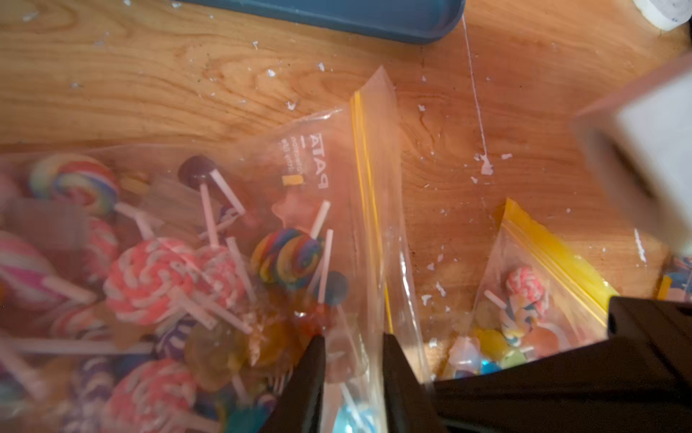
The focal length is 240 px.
> up or down, tool frame, gripper line to the ziploc bag at (x=162, y=340), how far
Up by 15 mm.
> pointing at the blue tray at (x=414, y=21): required horizontal and vertical move
A: left by 40 mm, then up by 118 mm B: left by 40 mm, then down by 118 mm C: right by 40 mm, then down by 118 mm D: right by 40 mm, then up by 118 mm
D
> Identify whether the ziploc bag at (x=162, y=340) is left or right of the gripper in the image.
A: left B: right
A
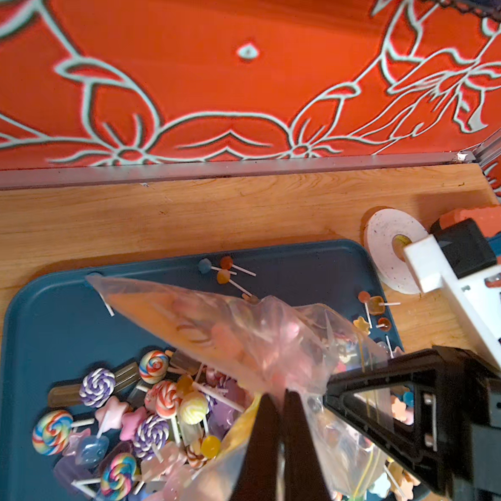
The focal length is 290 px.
> Identify whether the tray at (x=65, y=337) is left or right of the gripper in the image.
A: left B: right
A
